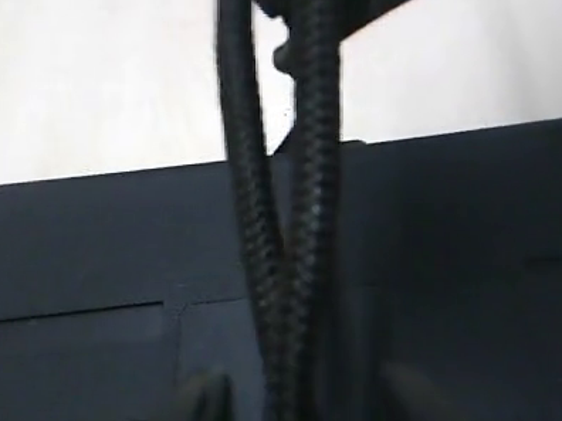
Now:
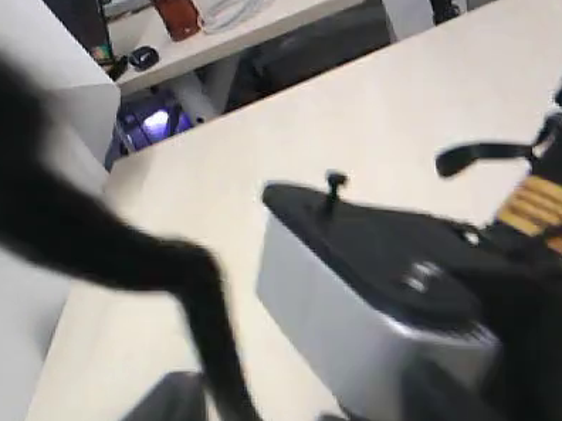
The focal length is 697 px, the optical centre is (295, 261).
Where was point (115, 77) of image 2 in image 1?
out of view
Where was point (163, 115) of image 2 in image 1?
out of view
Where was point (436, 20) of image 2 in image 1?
out of view
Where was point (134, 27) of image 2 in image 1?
out of view
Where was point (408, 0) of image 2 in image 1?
out of view
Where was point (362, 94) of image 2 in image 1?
out of view
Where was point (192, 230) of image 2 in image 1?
out of view
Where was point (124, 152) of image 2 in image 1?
out of view
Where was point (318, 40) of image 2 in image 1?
out of view
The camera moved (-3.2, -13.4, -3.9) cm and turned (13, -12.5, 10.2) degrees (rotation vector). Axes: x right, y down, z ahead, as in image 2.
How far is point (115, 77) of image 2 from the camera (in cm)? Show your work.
Same point in image 1: out of view, so can't triangulate
Estimated depth: about 130.7 cm
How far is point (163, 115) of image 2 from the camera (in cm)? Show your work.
Same point in image 1: out of view, so can't triangulate
Estimated depth: about 135.0 cm
